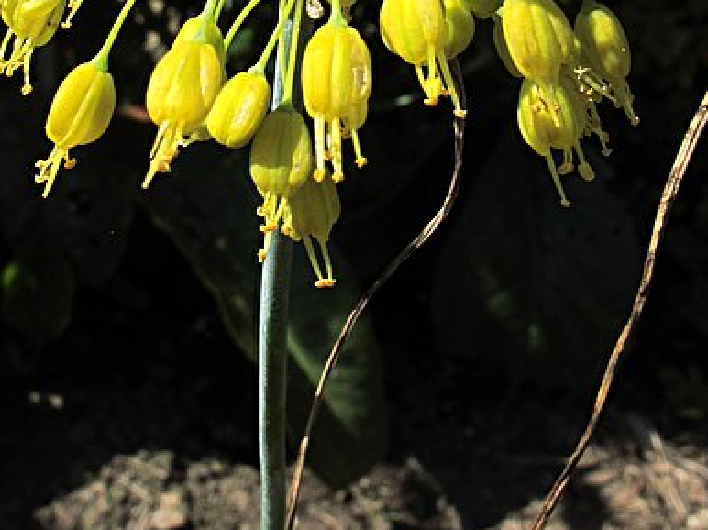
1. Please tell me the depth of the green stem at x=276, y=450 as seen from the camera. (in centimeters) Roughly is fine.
17 centimeters
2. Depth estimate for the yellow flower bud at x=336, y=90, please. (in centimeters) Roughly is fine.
14 centimeters
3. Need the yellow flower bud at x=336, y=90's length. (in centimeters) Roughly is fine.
1 centimeter
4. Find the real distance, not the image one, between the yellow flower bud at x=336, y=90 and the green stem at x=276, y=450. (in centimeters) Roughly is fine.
4 centimeters
